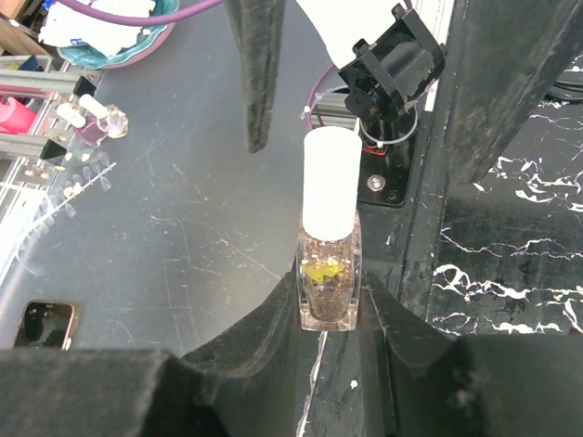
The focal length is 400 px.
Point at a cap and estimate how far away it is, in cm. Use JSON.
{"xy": [331, 143], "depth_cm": 10.6}
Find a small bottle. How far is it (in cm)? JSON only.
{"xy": [91, 134], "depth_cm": 54.7}
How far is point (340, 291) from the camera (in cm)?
11.2
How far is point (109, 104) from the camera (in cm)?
59.0
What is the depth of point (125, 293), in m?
0.478
